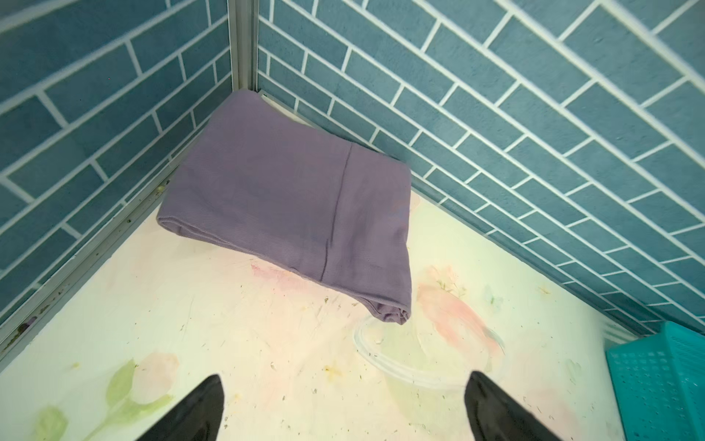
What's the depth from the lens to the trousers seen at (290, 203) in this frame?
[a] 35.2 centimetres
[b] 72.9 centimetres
[a] 35.2 centimetres
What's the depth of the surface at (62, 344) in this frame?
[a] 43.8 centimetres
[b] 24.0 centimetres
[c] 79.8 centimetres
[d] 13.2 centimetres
[b] 24.0 centimetres
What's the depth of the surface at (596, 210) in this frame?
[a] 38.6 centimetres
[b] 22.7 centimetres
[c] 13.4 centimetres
[a] 38.6 centimetres
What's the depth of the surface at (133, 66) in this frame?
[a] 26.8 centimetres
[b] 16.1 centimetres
[a] 26.8 centimetres
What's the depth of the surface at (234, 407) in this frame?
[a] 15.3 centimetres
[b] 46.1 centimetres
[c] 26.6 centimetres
[c] 26.6 centimetres
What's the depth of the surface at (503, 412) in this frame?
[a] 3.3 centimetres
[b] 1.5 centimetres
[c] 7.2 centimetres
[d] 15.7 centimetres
[c] 7.2 centimetres
